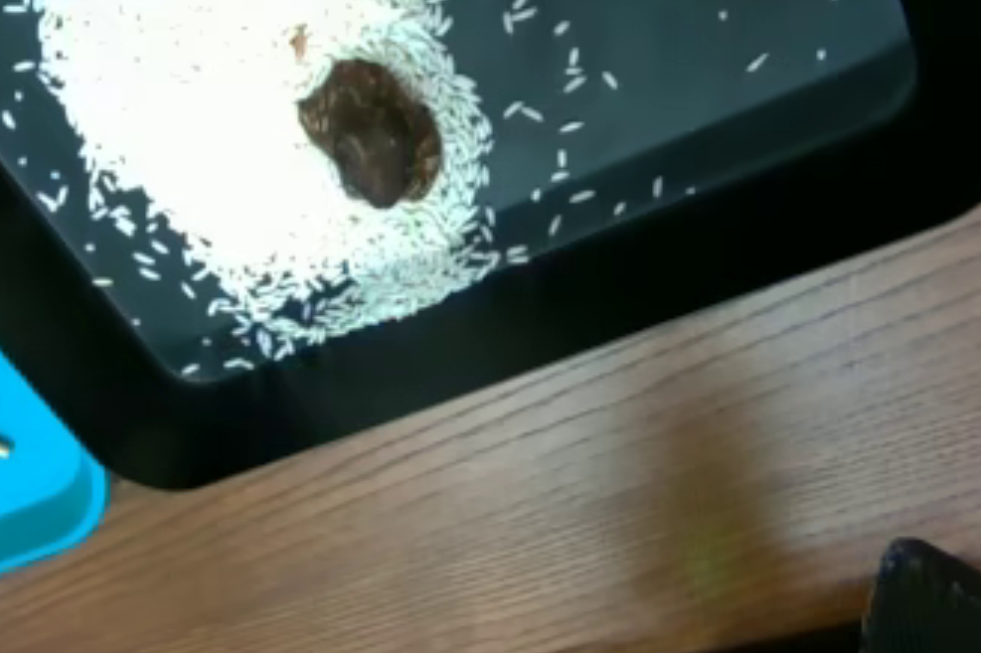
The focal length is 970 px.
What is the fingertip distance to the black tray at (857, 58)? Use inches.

8.3

